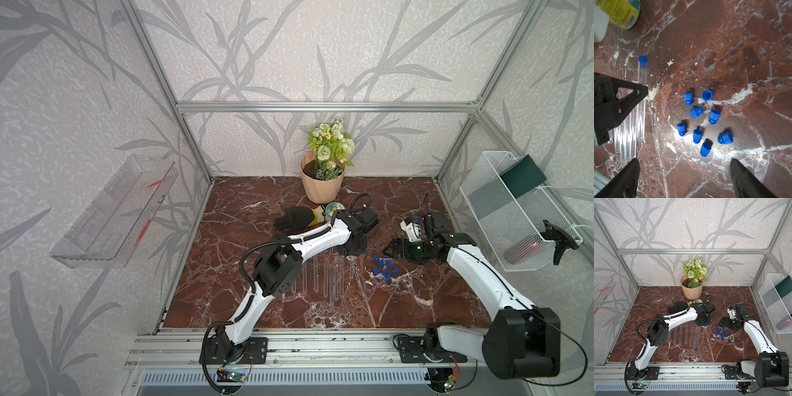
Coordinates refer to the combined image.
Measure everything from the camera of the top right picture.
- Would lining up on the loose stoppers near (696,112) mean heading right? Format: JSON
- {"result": true}
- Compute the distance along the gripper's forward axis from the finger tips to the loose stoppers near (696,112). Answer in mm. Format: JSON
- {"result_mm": 93}
